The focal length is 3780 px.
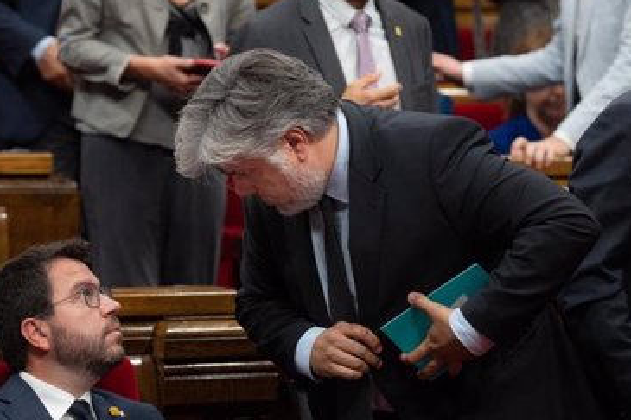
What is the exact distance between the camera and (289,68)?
5198 mm

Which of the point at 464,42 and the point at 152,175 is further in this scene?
the point at 464,42

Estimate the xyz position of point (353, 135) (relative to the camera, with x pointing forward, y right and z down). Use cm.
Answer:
(529, 5, -10)

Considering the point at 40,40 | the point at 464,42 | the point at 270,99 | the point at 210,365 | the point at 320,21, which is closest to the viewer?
the point at 270,99

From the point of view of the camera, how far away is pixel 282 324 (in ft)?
18.0

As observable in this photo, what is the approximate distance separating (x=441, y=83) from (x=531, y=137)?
1472 mm

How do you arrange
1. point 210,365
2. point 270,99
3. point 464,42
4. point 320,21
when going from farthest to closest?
point 464,42, point 320,21, point 210,365, point 270,99

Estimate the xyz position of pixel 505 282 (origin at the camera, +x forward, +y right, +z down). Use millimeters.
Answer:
(5103, 256, 98)

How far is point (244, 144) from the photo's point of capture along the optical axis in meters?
5.11

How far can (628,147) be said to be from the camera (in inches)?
223

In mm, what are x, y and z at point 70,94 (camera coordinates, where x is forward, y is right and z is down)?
(8908, -578, -273)

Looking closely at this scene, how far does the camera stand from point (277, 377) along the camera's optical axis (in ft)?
20.7

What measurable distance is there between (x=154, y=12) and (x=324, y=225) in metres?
2.89

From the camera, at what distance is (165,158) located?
26.8 feet

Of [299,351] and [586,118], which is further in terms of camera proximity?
[586,118]

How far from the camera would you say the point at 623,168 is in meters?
5.66

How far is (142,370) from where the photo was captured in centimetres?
618

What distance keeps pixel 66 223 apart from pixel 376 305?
9.42 feet

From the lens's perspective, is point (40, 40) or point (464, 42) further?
point (464, 42)

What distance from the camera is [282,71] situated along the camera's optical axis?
517 centimetres

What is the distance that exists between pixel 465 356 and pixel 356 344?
0.49 ft

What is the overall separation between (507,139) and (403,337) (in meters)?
4.02

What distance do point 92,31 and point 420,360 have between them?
3140 mm
